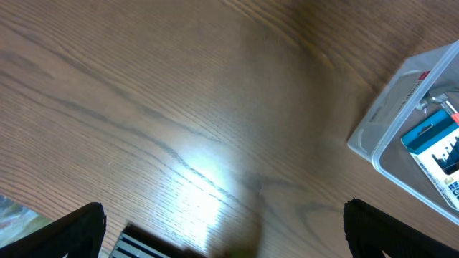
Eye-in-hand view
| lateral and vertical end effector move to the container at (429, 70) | 0.229 metres right, 0.017 metres up |
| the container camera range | 0.265 metres |
